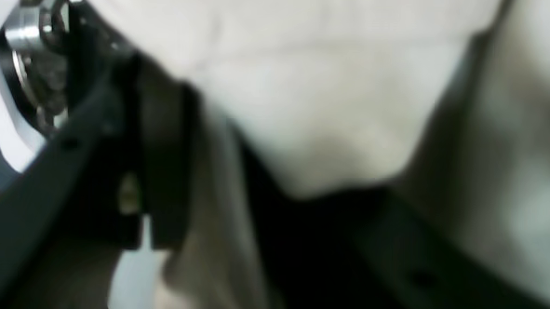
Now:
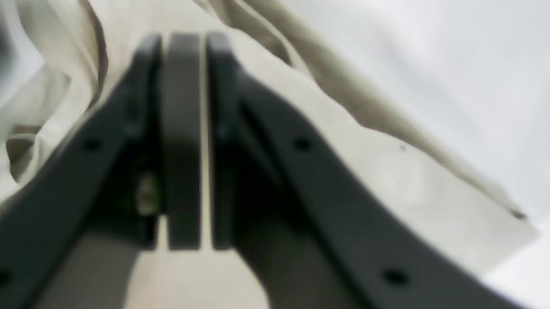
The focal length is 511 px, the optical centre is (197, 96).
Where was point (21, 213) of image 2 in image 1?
on the gripper
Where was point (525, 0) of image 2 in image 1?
out of view
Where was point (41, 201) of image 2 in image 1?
on the gripper
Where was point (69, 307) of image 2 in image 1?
on the gripper
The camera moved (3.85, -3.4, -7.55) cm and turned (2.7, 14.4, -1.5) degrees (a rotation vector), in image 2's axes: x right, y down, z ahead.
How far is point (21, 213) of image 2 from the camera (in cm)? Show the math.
Same point in image 1: it moves with the camera, so can't triangulate
Depth ~ 6.9 cm
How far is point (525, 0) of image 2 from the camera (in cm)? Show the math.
Same point in image 1: out of view, so can't triangulate
Depth ~ 18.9 cm
